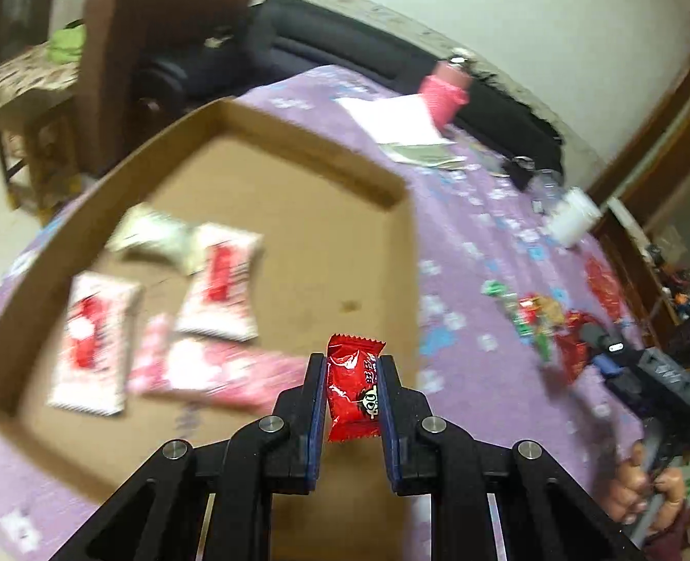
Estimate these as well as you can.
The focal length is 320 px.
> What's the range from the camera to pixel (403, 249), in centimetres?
25.2
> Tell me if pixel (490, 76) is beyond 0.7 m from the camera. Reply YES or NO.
YES
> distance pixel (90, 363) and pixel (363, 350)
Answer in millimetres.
133
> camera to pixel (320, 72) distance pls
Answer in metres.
0.543
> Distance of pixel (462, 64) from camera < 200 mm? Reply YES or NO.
NO
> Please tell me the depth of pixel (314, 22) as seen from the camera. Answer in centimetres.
114.1
